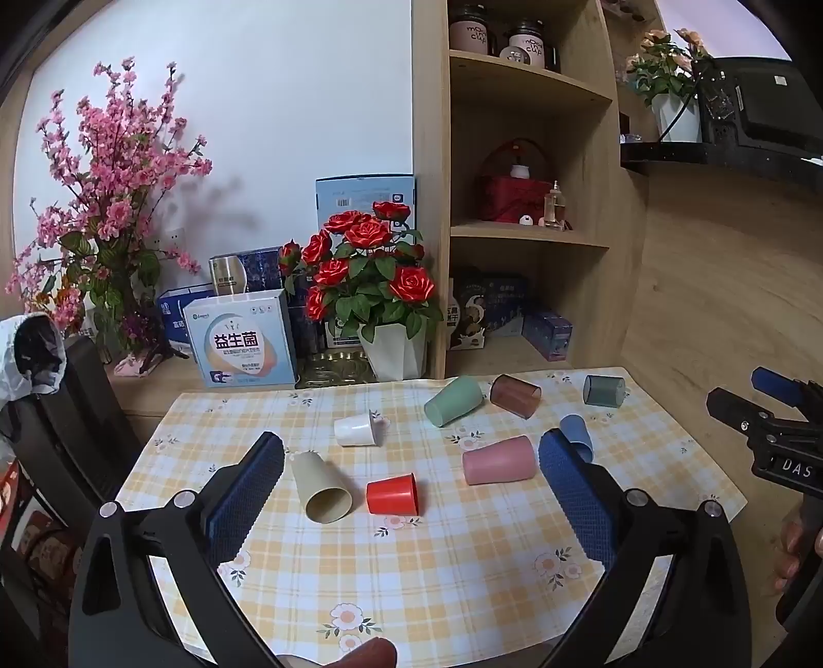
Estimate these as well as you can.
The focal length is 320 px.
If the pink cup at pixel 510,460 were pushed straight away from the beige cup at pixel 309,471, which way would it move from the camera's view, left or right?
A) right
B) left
A
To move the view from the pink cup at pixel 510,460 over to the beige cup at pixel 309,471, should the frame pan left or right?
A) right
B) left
B
